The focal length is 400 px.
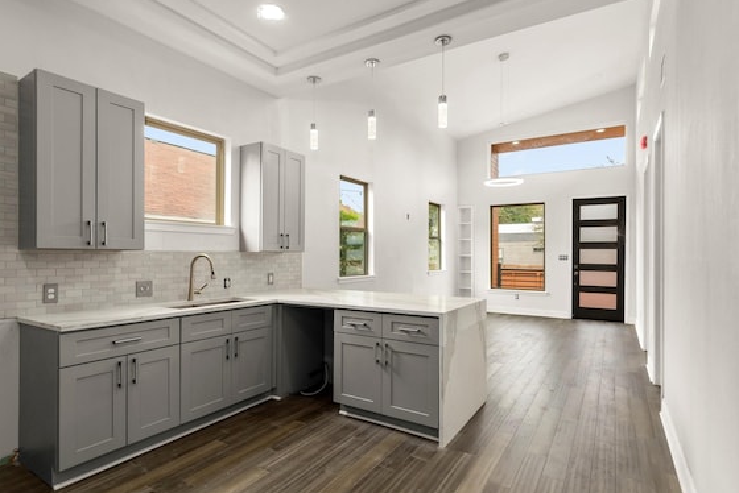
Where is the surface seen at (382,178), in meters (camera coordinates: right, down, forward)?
(0.20, -1.06, 6.24)

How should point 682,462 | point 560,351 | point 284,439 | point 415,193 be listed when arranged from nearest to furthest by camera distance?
1. point 682,462
2. point 284,439
3. point 560,351
4. point 415,193

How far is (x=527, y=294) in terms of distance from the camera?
26.6ft

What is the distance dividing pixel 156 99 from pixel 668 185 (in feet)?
13.1

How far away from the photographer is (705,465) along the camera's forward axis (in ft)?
5.93

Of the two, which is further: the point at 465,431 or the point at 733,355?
the point at 465,431

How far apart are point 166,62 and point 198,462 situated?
3.07 m

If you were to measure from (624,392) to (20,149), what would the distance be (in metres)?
5.05

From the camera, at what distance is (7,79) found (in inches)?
98.1

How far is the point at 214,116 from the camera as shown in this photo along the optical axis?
377 cm

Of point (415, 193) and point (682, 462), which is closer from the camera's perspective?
point (682, 462)

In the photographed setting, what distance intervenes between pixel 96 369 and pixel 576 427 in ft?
10.6

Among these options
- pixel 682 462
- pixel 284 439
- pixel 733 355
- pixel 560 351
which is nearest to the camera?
pixel 733 355

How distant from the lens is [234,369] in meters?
3.16

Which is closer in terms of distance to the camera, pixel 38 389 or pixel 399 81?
pixel 38 389

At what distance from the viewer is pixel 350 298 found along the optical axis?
355cm

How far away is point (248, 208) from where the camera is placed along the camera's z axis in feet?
12.8

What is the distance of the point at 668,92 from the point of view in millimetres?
2943

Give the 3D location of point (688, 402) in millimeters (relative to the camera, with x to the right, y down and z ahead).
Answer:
(1778, 872, 2232)

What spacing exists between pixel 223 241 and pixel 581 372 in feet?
12.9

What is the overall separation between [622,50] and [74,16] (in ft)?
21.2

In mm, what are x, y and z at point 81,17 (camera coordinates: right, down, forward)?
(-2034, -1617, 2845)

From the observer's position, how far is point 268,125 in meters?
4.34
